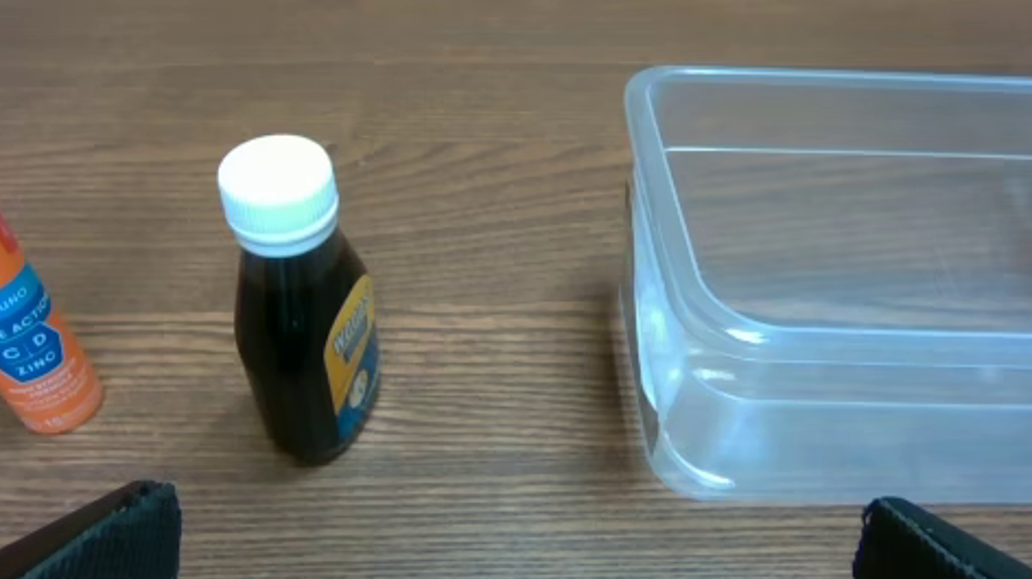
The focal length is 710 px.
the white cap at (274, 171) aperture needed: 1.1 in
